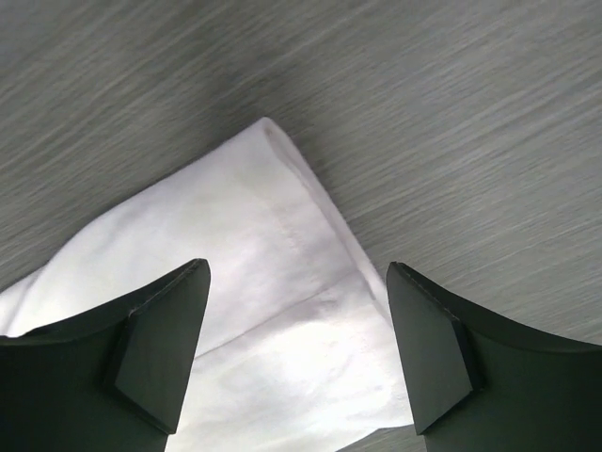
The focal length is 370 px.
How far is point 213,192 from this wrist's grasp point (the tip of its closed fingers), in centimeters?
7.8

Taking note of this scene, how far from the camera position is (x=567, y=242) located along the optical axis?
0.210m

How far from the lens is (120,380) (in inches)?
3.10

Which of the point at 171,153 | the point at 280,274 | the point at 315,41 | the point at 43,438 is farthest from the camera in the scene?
the point at 280,274

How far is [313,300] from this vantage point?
0.227m

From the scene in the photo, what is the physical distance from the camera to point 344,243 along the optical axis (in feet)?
0.697

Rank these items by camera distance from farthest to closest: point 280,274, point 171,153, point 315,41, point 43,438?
point 280,274, point 171,153, point 315,41, point 43,438

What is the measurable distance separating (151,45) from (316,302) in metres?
0.165

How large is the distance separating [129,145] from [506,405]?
19.7 cm

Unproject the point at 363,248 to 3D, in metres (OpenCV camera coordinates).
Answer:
(0.035, 0.013, 0.214)

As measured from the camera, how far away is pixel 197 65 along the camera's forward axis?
179 mm

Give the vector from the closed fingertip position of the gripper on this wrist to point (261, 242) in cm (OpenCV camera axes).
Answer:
(-2.1, -0.8, 6.4)

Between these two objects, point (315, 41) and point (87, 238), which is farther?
point (87, 238)

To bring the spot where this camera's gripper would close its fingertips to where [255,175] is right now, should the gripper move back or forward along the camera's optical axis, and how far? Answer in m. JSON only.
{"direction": "forward", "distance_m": 0.047}

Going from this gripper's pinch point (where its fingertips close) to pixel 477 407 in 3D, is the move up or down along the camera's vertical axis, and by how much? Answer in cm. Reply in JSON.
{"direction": "down", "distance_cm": 1.9}

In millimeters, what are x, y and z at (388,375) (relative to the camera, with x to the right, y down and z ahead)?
(58, 101, 248)

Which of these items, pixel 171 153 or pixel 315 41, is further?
pixel 171 153

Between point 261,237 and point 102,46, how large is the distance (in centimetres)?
12.4

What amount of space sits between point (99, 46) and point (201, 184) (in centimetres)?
8.1

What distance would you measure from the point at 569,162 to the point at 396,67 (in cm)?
10.6

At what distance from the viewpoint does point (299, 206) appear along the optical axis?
204 millimetres

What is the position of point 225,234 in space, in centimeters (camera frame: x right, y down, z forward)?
(-4.4, 0.5, 21.2)

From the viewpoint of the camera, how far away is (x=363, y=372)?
247 mm

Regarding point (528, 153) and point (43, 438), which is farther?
point (528, 153)

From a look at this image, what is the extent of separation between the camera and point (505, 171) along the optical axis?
196mm

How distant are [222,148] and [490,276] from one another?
17.2 cm

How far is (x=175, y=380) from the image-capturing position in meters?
0.113
